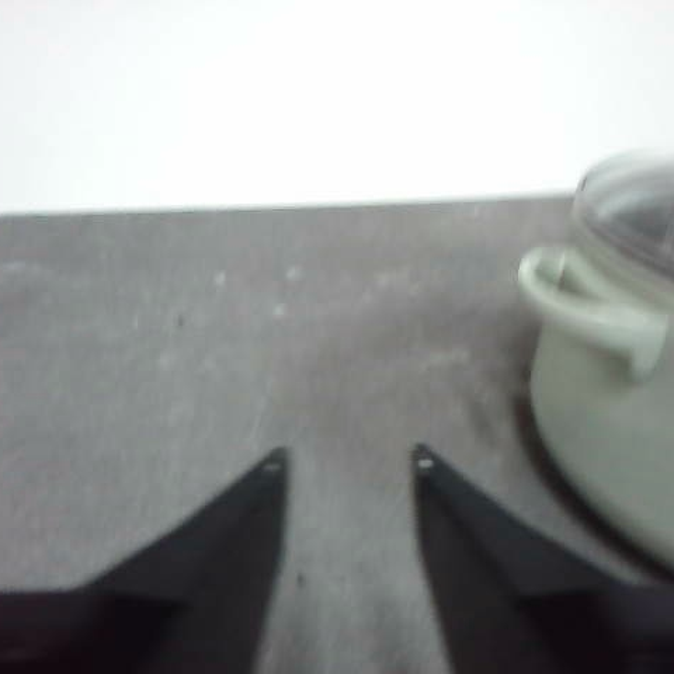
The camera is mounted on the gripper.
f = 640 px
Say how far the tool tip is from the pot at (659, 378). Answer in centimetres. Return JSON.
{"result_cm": 16.8}

